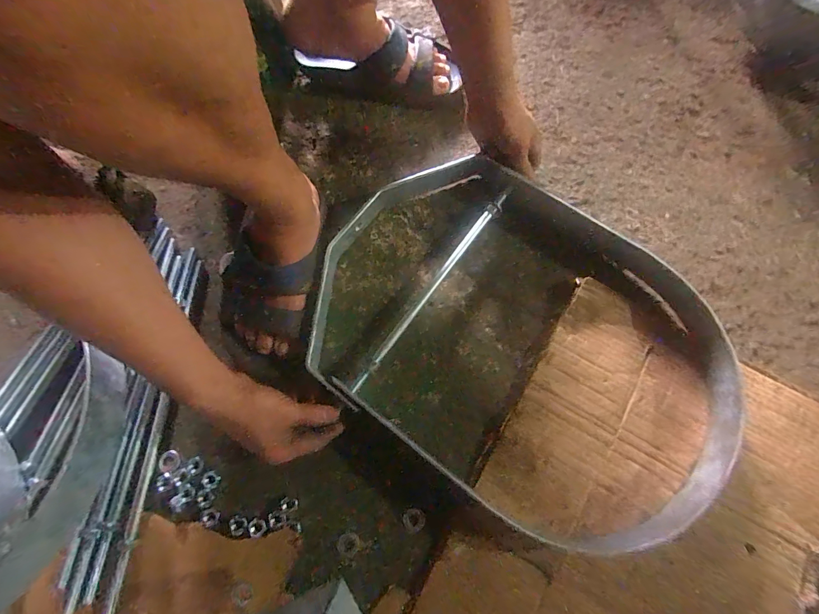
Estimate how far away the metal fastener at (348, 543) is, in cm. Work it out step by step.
Endpoints: (348, 532), (348, 558)
True span ≈ 3.0 cm
Span in the image = 558 - 532 = 26 px
Focal length ≈ 360 px
Distance from the camera = focal length · true span / span in the image = 360 · 3.0 / 26 = 41.5 cm
